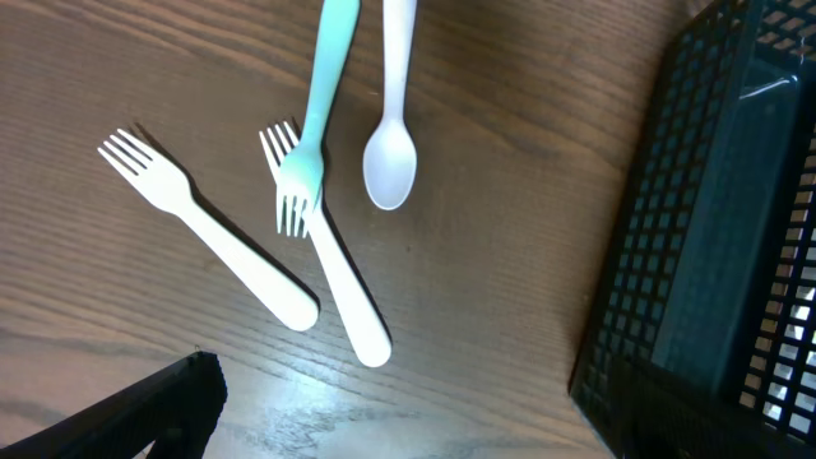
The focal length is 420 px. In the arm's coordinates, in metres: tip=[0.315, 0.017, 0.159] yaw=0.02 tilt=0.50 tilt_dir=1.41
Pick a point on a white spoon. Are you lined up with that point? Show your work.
White spoon: pixel (389, 158)
Where the gripper would land: (382, 291)
Error right in the image ≈ 0.003 m
Error up in the image ≈ 0.084 m
Image right, in the arm's axes = (cos(yaw), sin(yaw)) = (cos(0.02), sin(0.02)) = (1.000, 0.020)
Image up, in the arm's axes = (-sin(yaw), cos(yaw)) = (-0.020, 1.000)
Move = error right · image right + error up · image up = 0.003 · (1.000, 0.020) + 0.084 · (-0.020, 1.000) = (0.001, 0.084) m
New position = tip + move = (0.315, 0.017) + (0.001, 0.084) = (0.316, 0.101) m
Distance to move = √(0.001² + 0.084²) = 0.084 m
Lined up (within 0.02 m)? 0.084 ≥ 0.02, so no
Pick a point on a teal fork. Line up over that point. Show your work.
Teal fork: pixel (298, 184)
Where the gripper would land: (382, 291)
Error right in the image ≈ -0.052 m
Error up in the image ≈ 0.065 m
Image right, in the arm's axes = (cos(yaw), sin(yaw)) = (cos(0.02), sin(0.02)) = (1.000, 0.020)
Image up, in the arm's axes = (-sin(yaw), cos(yaw)) = (-0.020, 1.000)
Move = error right · image right + error up · image up = -0.052 · (1.000, 0.020) + 0.065 · (-0.020, 1.000) = (-0.053, 0.064) m
New position = tip + move = (0.315, 0.017) + (-0.053, 0.064) = (0.262, 0.081) m
Distance to move = √((-0.053)² + 0.064²) = 0.083 m
Lined up already (within 0.02 m)? 0.083 ≥ 0.02, so no
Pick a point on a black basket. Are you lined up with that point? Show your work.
Black basket: pixel (704, 306)
Where the gripper would land: (382, 291)
Error right in the image ≈ 0.219 m
Error up in the image ≈ -0.009 m
Image right, in the arm's axes = (cos(yaw), sin(yaw)) = (cos(0.02), sin(0.02)) = (1.000, 0.020)
Image up, in the arm's axes = (-sin(yaw), cos(yaw)) = (-0.020, 1.000)
Move = error right · image right + error up · image up = 0.219 · (1.000, 0.020) + (-0.009) · (-0.020, 1.000) = (0.219, -0.005) m
New position = tip + move = (0.315, 0.017) + (0.219, -0.005) = (0.534, 0.012) m
Distance to move = √(0.219² + (-0.005)²) = 0.219 m
Lined up (within 0.02 m)? 0.219 ≥ 0.02, so no
